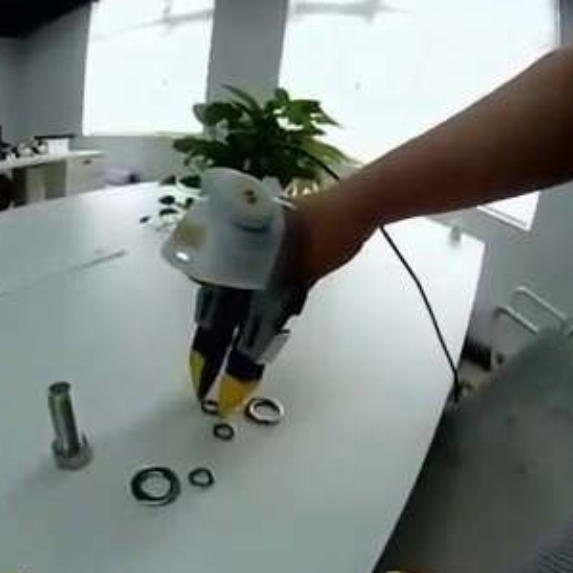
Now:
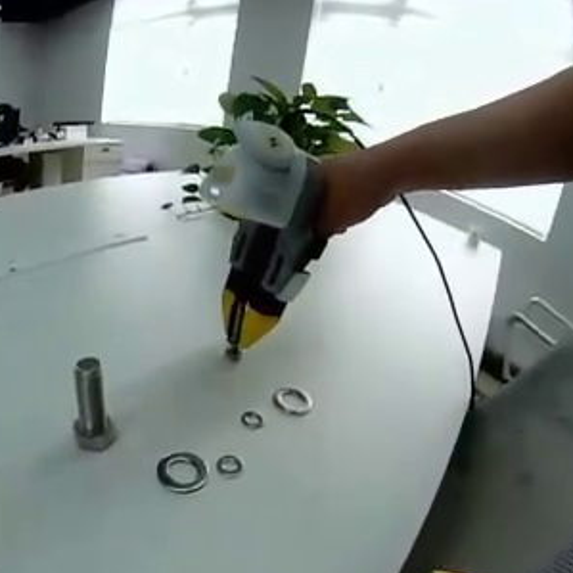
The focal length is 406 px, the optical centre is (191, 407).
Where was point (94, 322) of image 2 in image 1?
[72, 343]
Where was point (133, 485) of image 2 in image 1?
[108, 501]
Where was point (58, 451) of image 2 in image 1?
[38, 471]
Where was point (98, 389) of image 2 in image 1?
[70, 412]
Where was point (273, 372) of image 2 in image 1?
hidden
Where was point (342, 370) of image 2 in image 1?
[315, 378]
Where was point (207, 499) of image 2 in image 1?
[180, 512]
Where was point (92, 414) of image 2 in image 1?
[68, 436]
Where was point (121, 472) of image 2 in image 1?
[97, 488]
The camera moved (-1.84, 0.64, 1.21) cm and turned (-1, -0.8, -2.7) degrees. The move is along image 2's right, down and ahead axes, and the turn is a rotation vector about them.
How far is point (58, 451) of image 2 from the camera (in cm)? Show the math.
In image 1: (38, 471)
Lens distortion: too large to triangulate
Depth by eye ≈ 28.2 cm
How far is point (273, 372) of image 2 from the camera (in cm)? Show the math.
In image 1: hidden, so can't triangulate
Depth by eye ≈ 38.5 cm
